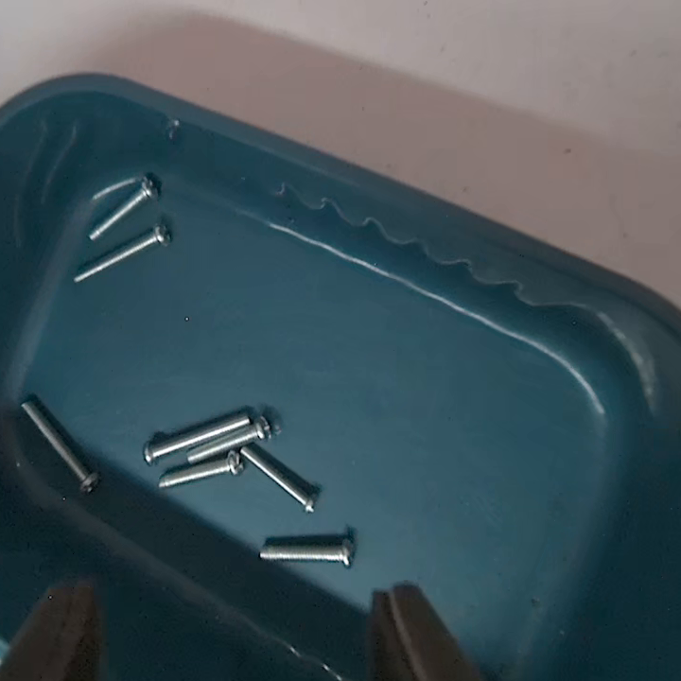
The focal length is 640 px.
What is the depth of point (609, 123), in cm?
22.7
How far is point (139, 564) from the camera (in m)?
0.24
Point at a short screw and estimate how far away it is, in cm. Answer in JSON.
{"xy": [32, 410], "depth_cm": 25.9}
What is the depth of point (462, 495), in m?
0.22
